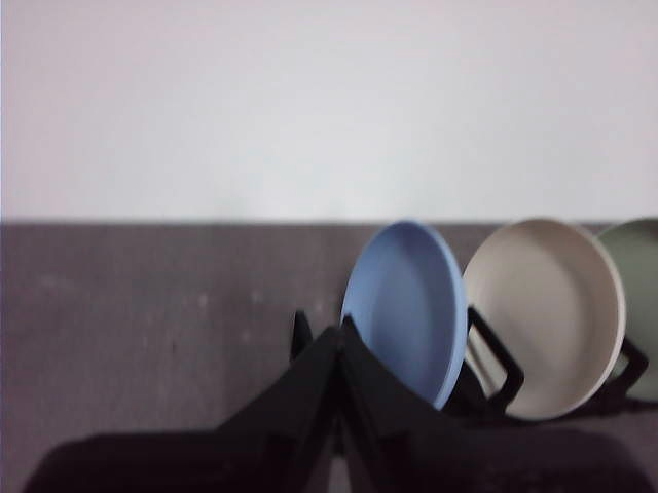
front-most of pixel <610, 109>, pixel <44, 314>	pixel <44, 314>
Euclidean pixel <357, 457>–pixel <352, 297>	425 millimetres
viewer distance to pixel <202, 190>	736 millimetres
